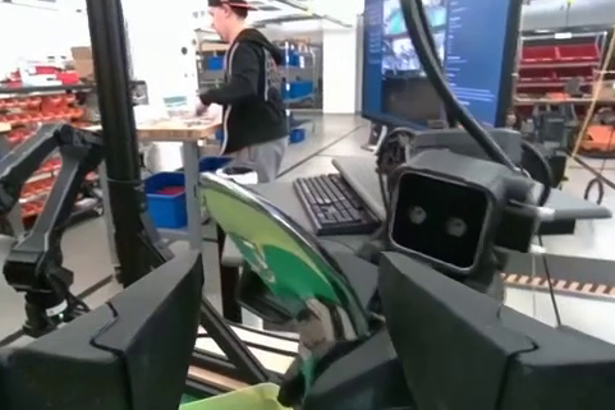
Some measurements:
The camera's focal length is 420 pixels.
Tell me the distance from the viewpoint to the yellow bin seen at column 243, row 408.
I'd estimate 0.480 m.

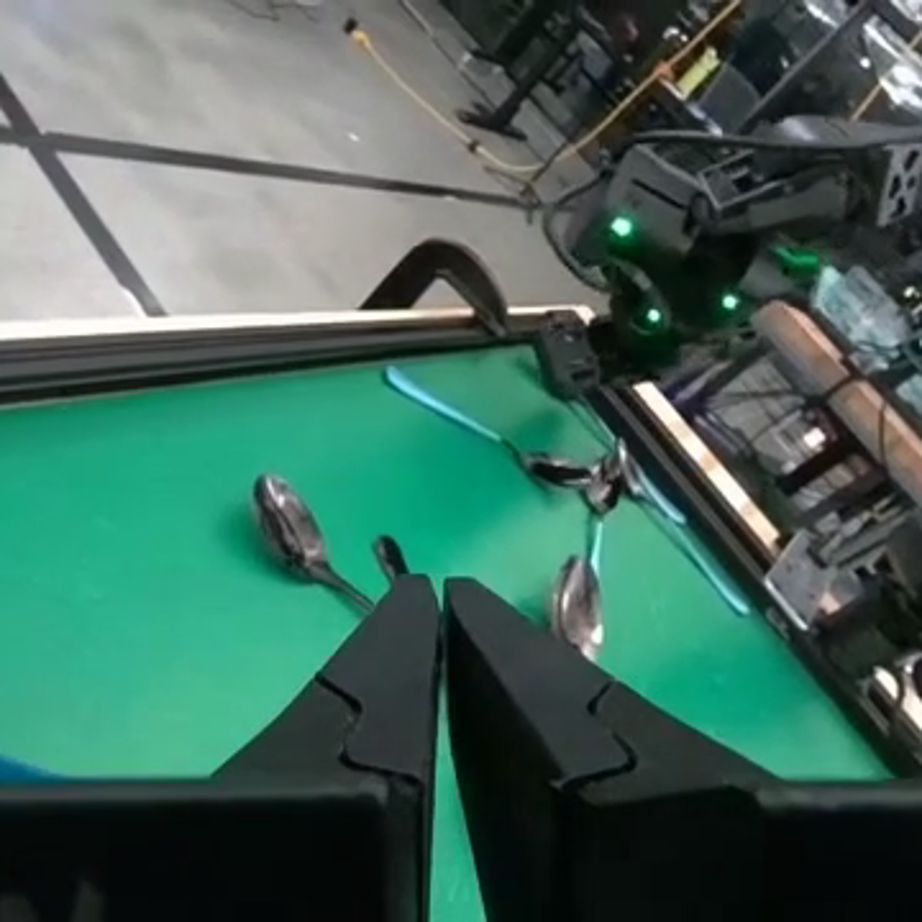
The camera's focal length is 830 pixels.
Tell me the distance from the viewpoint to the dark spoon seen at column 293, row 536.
I'd estimate 0.375 m.

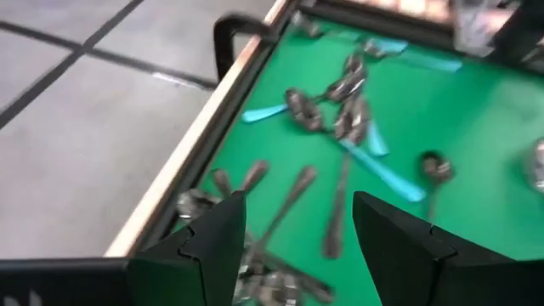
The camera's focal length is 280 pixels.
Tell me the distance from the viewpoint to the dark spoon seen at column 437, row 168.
I'd estimate 0.320 m.

